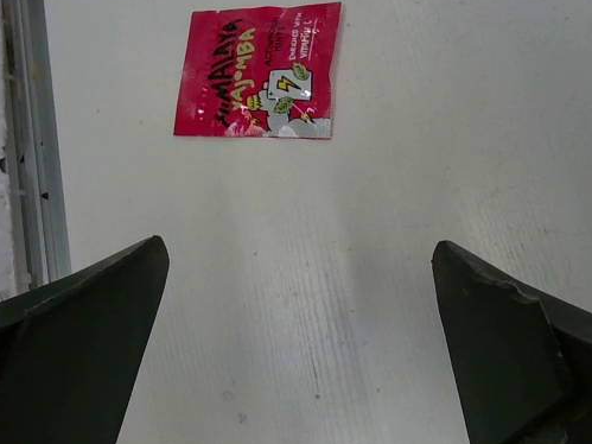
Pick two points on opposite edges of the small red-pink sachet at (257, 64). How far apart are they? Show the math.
Actual size ~ 8.7 cm
Opposite edges: (256, 136), (258, 8)
Size in the image = sqrt((258 - 256)**2 + (136 - 8)**2) = 128 px
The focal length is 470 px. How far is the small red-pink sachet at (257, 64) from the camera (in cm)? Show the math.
Depth = focal length * actual size / size in the image = 470 * 8.7 / 128 = 31.9 cm
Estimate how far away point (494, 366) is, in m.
0.101
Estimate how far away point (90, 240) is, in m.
0.315
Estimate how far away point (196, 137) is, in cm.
30.7
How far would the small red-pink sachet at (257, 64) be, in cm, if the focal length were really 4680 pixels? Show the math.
Depth = focal length * actual size / size in the image = 4680 * 8.7 / 128 = 318.1 cm
